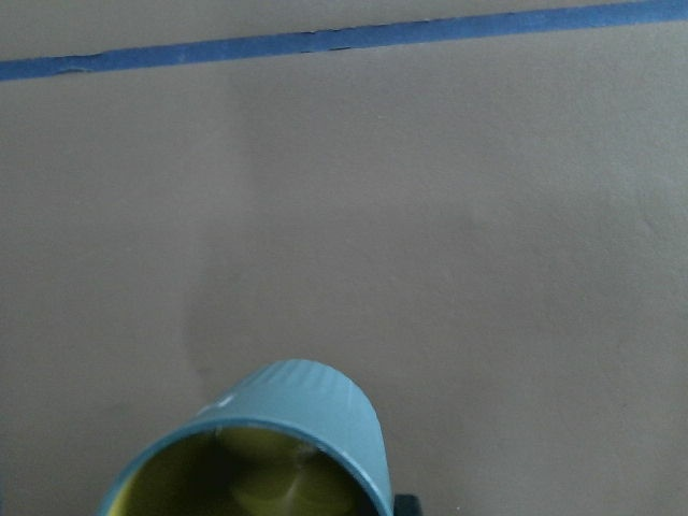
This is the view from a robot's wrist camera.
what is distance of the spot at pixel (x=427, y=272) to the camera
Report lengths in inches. 9.3 in
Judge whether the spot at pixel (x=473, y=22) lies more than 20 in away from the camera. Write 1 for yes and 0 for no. 0
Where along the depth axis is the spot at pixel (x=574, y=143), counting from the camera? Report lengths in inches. 9.0 in
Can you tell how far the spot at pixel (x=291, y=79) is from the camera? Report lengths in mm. 239 mm
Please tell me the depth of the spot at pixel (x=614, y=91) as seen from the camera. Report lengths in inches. 9.0 in
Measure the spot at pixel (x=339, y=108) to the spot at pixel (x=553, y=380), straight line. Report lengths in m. 0.163 m
